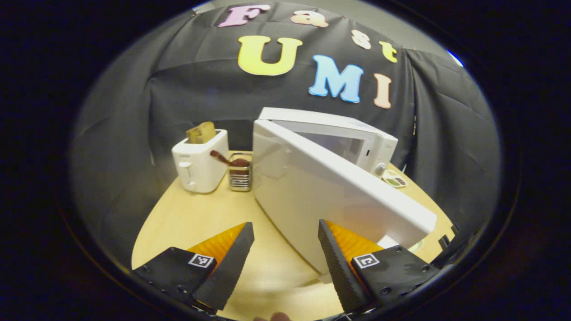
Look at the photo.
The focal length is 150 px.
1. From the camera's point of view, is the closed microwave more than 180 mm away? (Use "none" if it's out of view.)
none
2. Where in the image do you see a small metal rack, and how far from the camera (in millimetres)? (Use "none" if it's out of view.)
x=240, y=172, 420 mm
3. Give a pixel on the white toaster, and its distance along the optical axis in millimetres. (Use "none" if it's out of view.)
x=200, y=165, 370 mm
